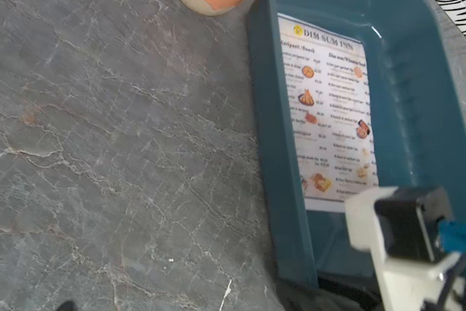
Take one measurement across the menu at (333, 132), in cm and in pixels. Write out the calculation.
Real size ~ 19.3 cm
Endpoints: (320, 27), (342, 200)
Apparent size = sqrt((342 - 320)**2 + (200 - 27)**2) = 174 px
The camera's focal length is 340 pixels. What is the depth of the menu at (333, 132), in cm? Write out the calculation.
Depth = focal length * real size / apparent size = 340 * 19.3 / 174 = 37.7 cm
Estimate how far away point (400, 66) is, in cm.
43.5
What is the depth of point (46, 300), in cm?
25.3
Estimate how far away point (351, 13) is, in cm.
43.3
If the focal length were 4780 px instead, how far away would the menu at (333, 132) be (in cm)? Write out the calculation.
Depth = focal length * real size / apparent size = 4780 * 19.3 / 174 = 530.2 cm
